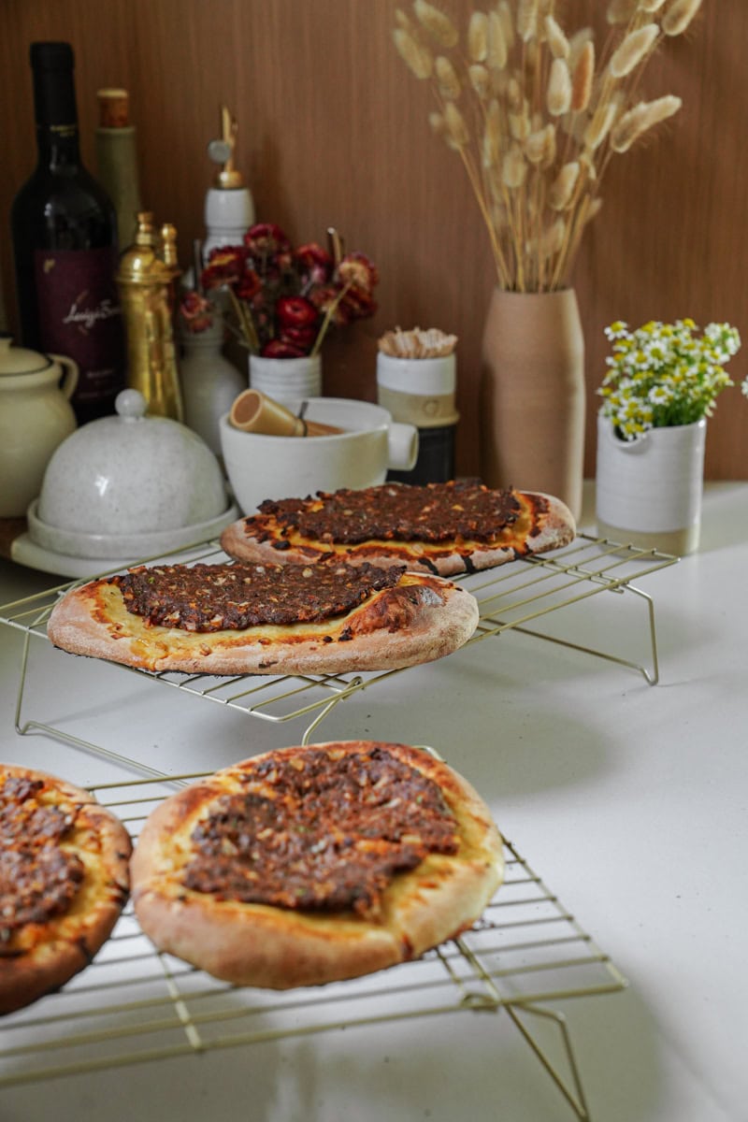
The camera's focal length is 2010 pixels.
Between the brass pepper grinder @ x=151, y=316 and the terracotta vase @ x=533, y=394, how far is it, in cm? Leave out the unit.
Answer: 27.6
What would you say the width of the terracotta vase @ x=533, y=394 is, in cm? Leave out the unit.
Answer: 7.2
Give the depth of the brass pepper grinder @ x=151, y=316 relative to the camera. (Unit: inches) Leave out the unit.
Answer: 55.7
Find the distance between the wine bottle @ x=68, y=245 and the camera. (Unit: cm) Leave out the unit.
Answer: 140.5
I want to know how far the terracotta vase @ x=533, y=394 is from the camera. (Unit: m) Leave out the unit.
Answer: 1.431
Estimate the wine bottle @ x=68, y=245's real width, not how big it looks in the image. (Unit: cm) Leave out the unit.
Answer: 7.1
